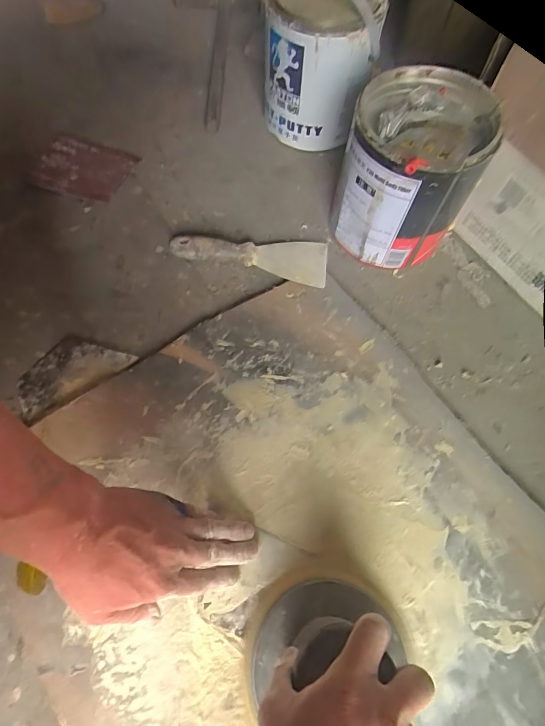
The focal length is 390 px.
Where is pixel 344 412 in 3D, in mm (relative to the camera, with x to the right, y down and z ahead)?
(79, 54, 426)

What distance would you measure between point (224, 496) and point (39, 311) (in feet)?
1.024

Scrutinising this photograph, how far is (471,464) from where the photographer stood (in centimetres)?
41.0

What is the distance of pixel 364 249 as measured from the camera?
0.493 meters

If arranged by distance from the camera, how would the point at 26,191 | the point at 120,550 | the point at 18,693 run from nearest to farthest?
the point at 120,550 < the point at 18,693 < the point at 26,191

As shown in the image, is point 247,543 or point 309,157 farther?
point 309,157

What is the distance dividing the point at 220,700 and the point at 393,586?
174mm

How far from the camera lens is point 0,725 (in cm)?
31.5

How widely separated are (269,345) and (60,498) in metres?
0.265

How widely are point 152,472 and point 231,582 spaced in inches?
5.05

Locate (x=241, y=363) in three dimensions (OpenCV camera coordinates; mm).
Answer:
(-35, 0, 442)

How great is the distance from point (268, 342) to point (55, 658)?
34.9 centimetres

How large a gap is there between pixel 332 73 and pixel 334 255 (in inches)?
9.54

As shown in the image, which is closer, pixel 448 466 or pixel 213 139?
pixel 448 466

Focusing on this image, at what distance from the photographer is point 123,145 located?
1.888ft

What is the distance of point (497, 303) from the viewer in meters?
0.502

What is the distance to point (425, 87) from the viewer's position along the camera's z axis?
0.438m

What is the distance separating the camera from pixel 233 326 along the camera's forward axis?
0.462 m

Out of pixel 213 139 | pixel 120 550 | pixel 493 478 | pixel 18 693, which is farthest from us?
pixel 213 139

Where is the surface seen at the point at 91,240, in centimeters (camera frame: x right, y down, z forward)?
(-23.3, -15.9, 50.4)

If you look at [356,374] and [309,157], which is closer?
[356,374]

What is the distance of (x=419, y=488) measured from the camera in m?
0.397

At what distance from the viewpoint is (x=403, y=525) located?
380mm
